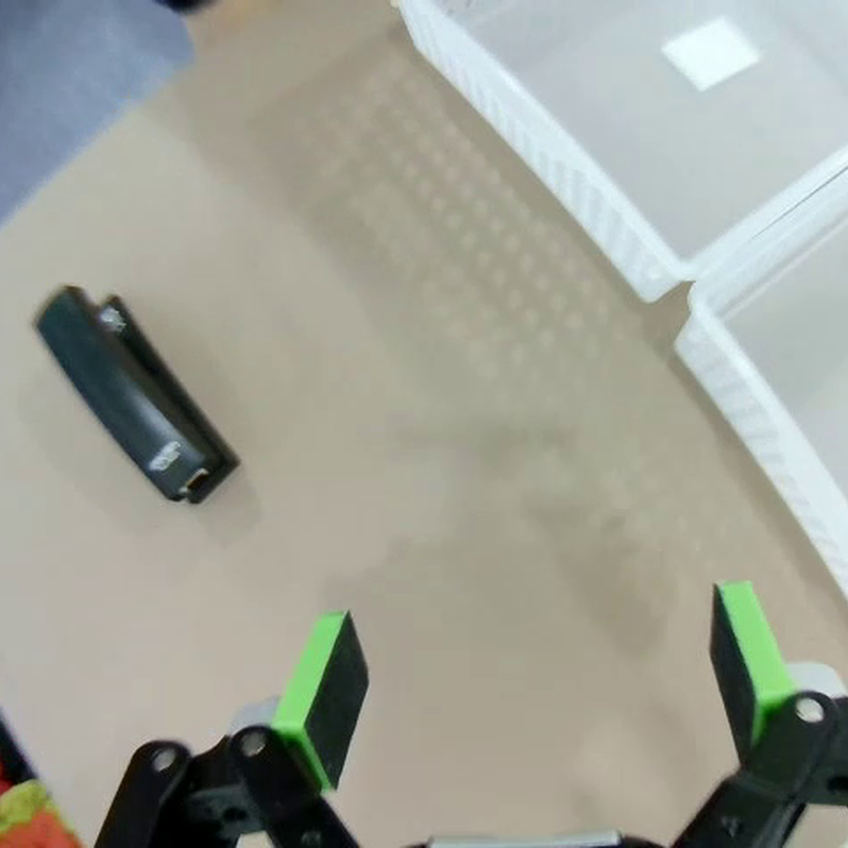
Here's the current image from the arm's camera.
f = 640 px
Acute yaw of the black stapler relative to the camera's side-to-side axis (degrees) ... 48°
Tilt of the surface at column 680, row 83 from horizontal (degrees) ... 0°
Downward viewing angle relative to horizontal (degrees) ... 81°
